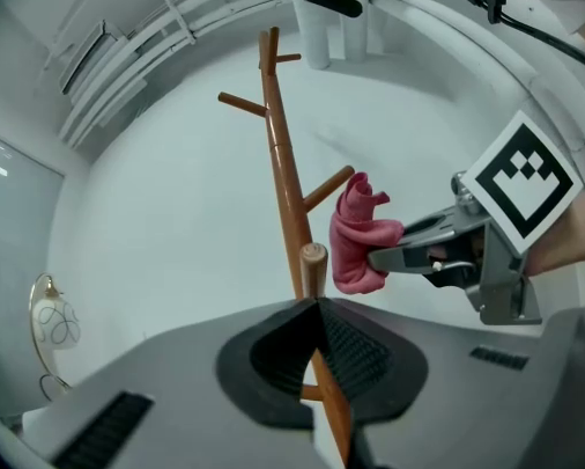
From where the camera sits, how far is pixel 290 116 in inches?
19.67

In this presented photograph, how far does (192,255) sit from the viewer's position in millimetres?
502

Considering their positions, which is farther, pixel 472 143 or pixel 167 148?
pixel 167 148

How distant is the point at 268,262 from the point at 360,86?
0.669 metres

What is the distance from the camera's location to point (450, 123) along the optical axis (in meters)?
0.379

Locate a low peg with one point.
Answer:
[313, 263]

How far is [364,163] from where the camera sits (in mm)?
439

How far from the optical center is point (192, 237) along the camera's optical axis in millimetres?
509

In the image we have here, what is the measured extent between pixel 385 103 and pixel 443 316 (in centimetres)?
68.7

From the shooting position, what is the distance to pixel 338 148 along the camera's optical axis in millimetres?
460

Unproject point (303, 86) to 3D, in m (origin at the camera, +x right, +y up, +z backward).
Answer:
(0.026, 0.539, -0.507)

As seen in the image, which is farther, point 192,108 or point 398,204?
point 192,108

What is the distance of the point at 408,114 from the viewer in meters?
0.418

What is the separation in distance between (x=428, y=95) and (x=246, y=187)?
0.724 m

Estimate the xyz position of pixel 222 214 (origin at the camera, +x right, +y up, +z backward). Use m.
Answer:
(-0.206, 0.055, -0.499)

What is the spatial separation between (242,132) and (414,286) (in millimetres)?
691

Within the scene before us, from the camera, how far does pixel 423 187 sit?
0.398 meters

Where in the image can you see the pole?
(281, 167)
